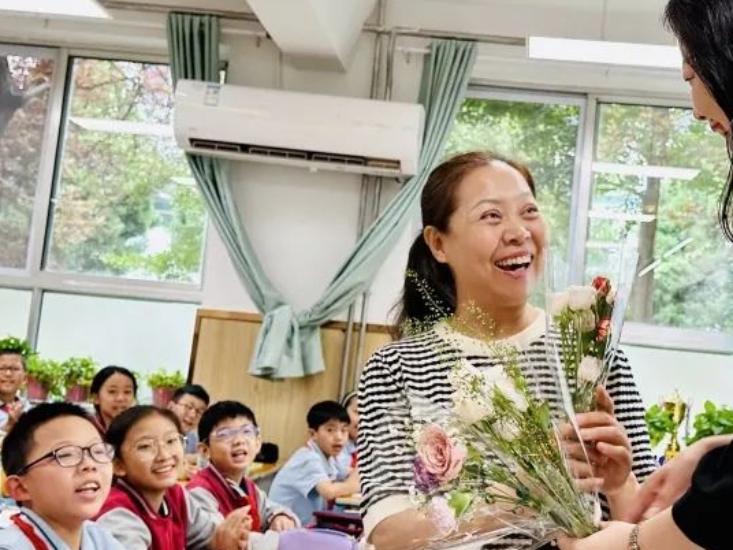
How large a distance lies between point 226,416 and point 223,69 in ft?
12.2

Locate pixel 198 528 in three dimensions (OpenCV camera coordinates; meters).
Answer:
(-0.54, 0.82, 3.66)

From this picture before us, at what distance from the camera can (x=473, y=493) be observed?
129cm

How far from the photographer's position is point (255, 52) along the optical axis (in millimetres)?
7639

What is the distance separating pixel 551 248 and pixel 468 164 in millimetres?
187

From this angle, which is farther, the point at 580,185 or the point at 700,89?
the point at 580,185

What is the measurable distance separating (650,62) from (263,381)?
330cm

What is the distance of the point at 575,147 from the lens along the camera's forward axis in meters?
7.56

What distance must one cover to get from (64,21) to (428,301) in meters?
6.85

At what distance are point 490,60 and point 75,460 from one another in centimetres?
550

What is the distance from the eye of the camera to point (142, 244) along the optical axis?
26.1 ft

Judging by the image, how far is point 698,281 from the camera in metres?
7.38

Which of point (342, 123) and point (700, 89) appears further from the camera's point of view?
point (342, 123)

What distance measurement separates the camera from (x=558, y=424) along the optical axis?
1.30 metres

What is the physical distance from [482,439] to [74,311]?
7.03m

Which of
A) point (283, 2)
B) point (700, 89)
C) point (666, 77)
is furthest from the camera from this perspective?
point (666, 77)

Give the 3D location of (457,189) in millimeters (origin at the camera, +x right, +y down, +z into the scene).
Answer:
(132, -123, 1591)

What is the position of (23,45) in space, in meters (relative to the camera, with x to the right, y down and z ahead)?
(-2.43, -1.64, 8.22)

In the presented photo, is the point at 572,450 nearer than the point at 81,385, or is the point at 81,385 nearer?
the point at 572,450

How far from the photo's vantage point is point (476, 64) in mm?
7497

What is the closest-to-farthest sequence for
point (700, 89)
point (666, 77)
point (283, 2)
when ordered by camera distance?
point (700, 89), point (283, 2), point (666, 77)

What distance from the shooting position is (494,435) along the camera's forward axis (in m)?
1.28

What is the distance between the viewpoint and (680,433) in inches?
239
